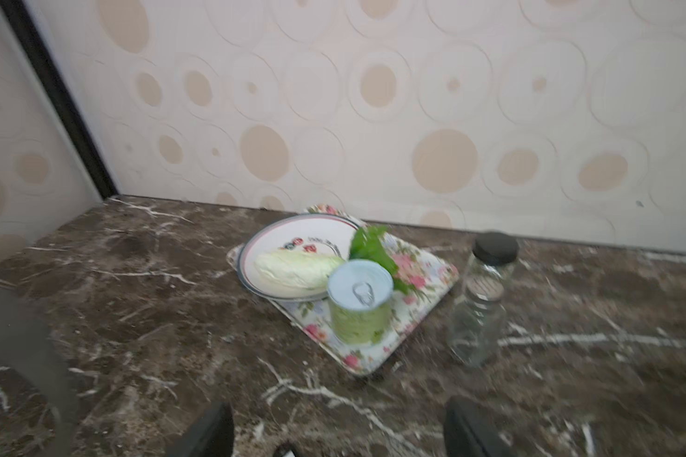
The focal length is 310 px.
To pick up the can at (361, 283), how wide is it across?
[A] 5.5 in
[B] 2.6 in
[B] 2.6 in
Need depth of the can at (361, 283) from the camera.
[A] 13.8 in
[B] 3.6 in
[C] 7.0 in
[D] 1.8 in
[A] 13.8 in
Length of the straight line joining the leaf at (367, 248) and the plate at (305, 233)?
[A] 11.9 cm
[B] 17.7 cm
[B] 17.7 cm
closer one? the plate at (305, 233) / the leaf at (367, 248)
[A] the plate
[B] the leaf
[B] the leaf
